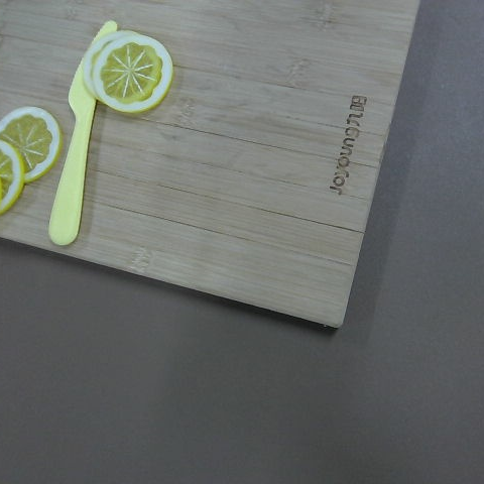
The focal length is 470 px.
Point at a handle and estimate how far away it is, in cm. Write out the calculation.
Position in the image: (67, 206)
Edges: (61, 244), (82, 116)
Apparent size = √((82 − 61)² + (244 − 116)²) = 130 px
True size ≈ 9.5 cm
Depth = focal length × true size / apparent size = 470 × 9.5 / 130 = 34.3 cm
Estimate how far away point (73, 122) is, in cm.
34.8
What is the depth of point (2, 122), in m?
0.356
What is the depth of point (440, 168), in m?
0.318
